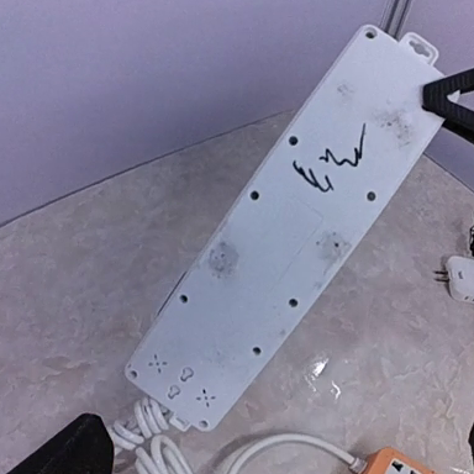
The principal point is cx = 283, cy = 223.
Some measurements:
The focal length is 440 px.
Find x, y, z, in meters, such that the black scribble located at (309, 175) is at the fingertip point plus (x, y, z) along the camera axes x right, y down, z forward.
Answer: (0.015, -0.080, 0.176)
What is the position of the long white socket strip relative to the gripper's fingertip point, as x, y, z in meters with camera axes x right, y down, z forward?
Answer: (0.047, -0.107, 0.171)
